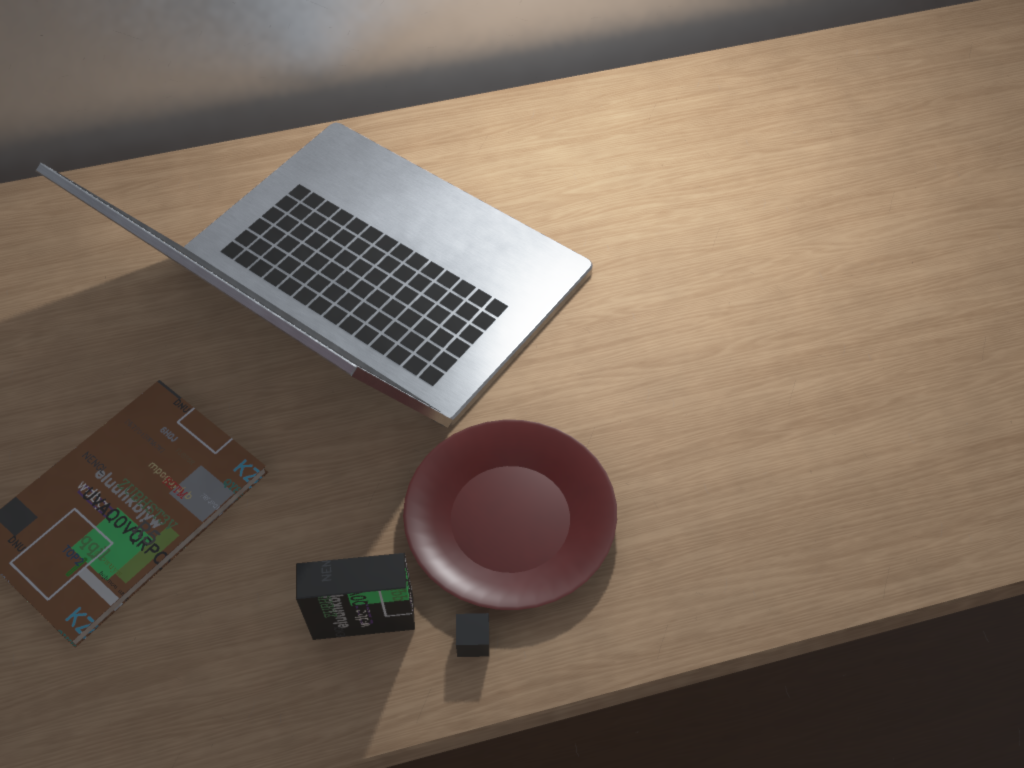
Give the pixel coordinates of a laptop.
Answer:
(378, 269)

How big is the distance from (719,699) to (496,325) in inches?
36.57

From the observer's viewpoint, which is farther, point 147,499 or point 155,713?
point 147,499

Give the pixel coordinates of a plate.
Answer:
[510,514]

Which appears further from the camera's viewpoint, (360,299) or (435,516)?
(360,299)

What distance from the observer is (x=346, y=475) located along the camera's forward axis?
3.091 feet

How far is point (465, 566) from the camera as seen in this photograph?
2.904 ft

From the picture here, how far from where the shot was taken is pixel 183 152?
1162 millimetres

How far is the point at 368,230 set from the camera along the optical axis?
108.2 centimetres

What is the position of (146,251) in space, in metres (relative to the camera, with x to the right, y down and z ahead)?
(-0.357, -0.129, 1.085)

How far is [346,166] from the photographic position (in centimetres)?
113.2

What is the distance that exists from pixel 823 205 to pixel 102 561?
0.751 m

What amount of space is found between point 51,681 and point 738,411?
599mm

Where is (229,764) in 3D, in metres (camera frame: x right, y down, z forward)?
(-0.205, 0.276, 0.807)

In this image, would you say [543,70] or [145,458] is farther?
[543,70]

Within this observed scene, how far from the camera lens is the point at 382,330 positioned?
3.326ft

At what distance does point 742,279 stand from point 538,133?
0.278 m

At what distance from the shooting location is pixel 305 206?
3.609 ft

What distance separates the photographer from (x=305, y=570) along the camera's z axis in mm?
806
